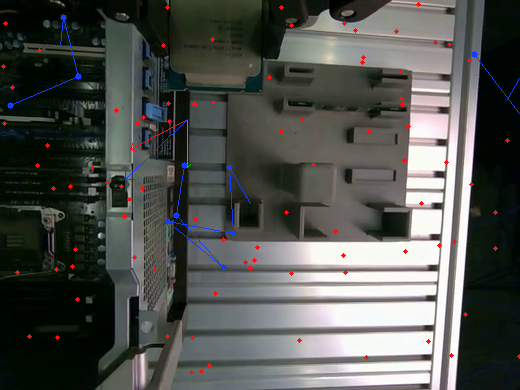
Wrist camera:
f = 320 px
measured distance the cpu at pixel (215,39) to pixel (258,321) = 13 inches
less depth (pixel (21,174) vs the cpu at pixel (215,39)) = the cpu at pixel (215,39)
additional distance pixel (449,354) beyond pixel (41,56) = 4 inches
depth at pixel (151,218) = 10 inches
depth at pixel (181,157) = 14 inches
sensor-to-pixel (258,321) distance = 15 inches
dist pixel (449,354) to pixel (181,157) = 17 inches
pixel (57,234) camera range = 13 inches
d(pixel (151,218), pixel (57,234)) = 6 inches
